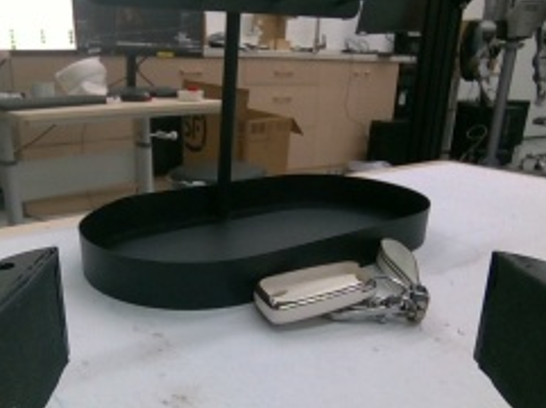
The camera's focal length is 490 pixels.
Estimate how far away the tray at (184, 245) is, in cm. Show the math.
Physical size: about 25.5 cm
Opposite edges: (82, 264), (426, 217)
Size in pixels = sqrt((426 - 82)^2 + (264 - 217)^2) = 347 px
Distance from the camera = focal length * physical size / size in pixels = 490 * 25.5 / 347 = 36.0 cm
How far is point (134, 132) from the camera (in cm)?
209.1
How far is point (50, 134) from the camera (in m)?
2.444
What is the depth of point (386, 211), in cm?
47.1
